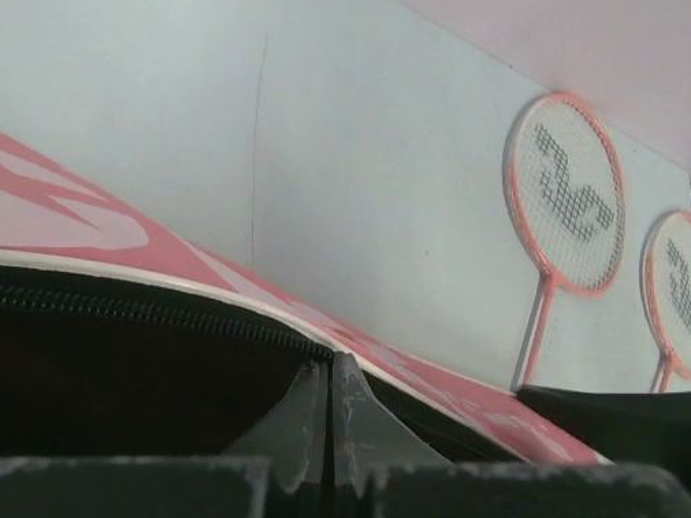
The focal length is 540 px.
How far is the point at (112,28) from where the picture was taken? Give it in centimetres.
The depth is 32.2 cm.
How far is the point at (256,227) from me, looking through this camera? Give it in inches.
The depth is 13.5 in.
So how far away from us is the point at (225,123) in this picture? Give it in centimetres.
The depth is 34.6 cm.
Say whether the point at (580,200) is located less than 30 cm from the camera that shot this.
No.
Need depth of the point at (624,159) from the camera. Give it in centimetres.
I'd say 66.7 cm.
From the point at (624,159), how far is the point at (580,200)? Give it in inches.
They're about 5.3 in apart.
